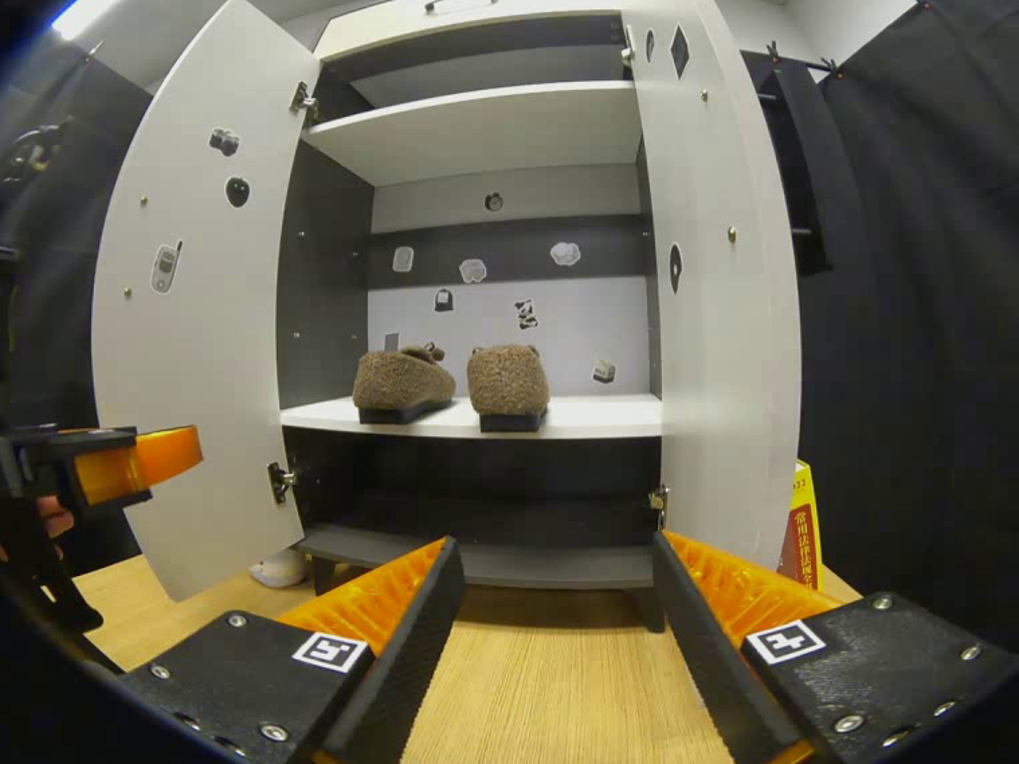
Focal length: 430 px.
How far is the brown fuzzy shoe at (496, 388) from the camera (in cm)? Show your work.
Real size ≈ 7.3 cm
Endpoints: (469, 388), (547, 388)
Size in the image = 547 − 469 = 78 px
Distance from the camera = focal length × real size ÷ size in the image = 430 × 7.3 ÷ 78 = 40.2 cm
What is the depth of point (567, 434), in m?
0.427
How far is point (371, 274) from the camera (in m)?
0.761
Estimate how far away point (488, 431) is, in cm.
40.9
